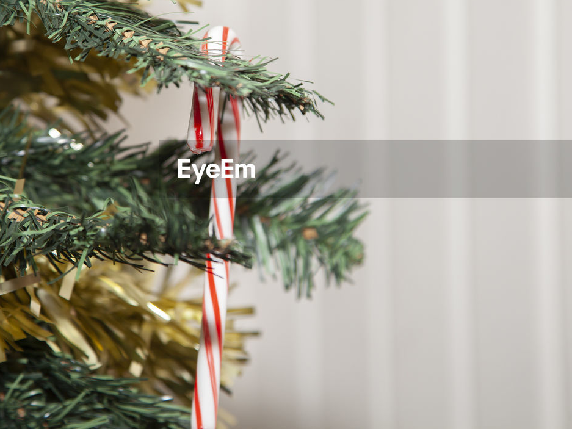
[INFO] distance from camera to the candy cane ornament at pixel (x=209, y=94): 22.1 centimetres
